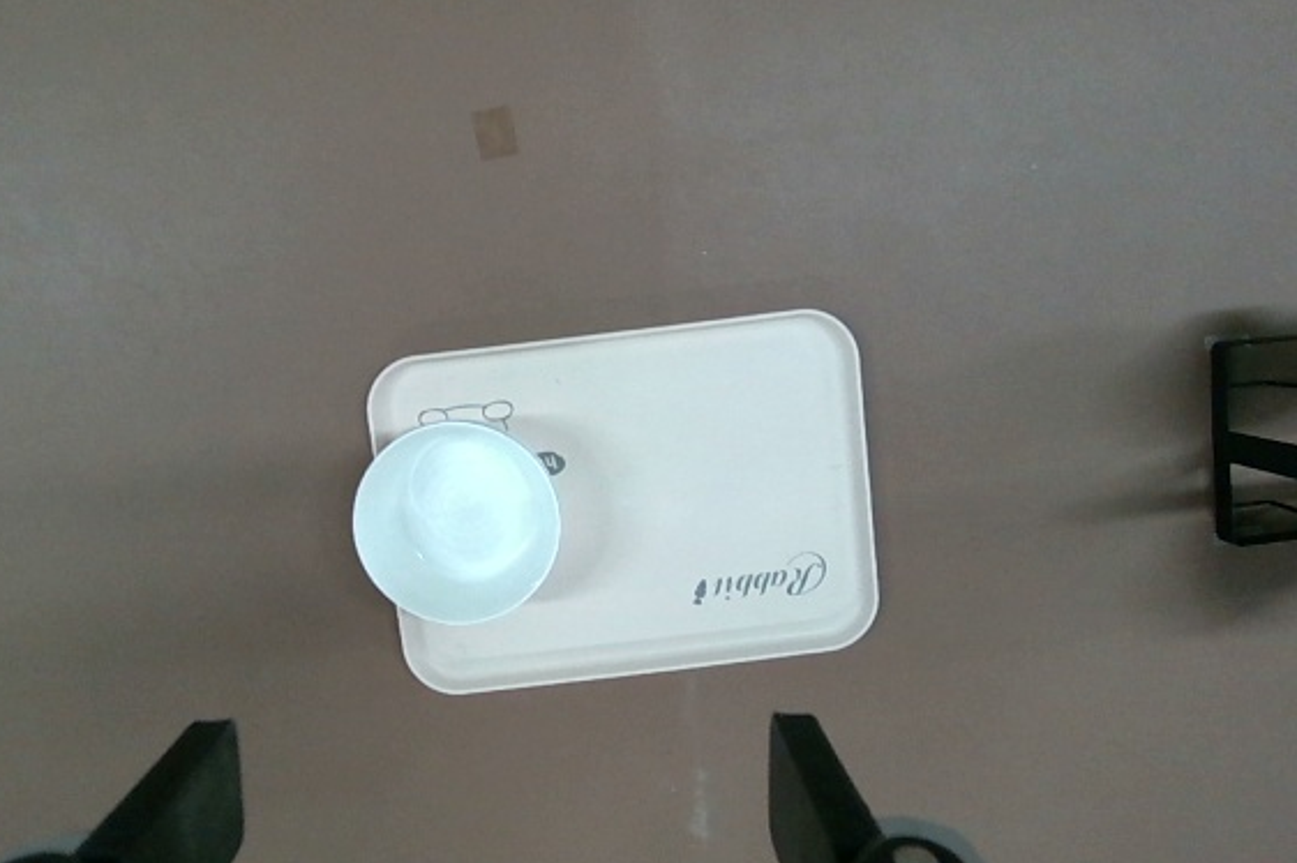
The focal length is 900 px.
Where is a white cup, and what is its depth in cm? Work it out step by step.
Pixel: (453, 506)
Opposite edges: (354, 523), (559, 523)
Span in pixels = 559 - 354 = 205 px
Actual span ≈ 11.9 cm
Depth = focal length × actual span / span in pixels = 900 × 11.9 / 205 = 52.2 cm
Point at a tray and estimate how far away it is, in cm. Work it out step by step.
Pixel: (700, 448)
Opposite edges: (607, 335), (647, 672)
Span in pixels = √((647 - 607)² + (672 - 335)²) = 339 px
Actual span ≈ 22.0 cm
Depth = focal length × actual span / span in pixels = 900 × 22.0 / 339 = 58.4 cm
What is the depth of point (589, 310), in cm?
55.7
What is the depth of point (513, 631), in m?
0.580
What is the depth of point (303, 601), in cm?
58.0
